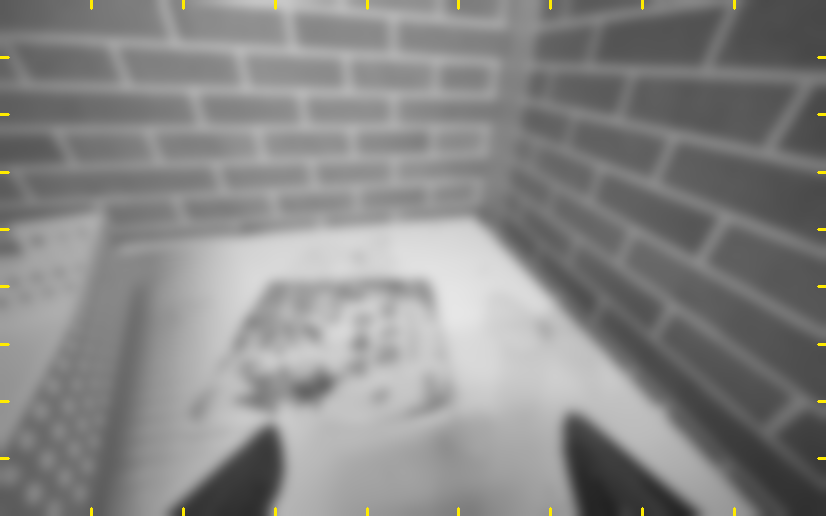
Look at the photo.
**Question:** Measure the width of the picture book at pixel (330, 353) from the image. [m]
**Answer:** 0.190 m.

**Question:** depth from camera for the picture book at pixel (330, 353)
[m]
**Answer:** 0.258 m.

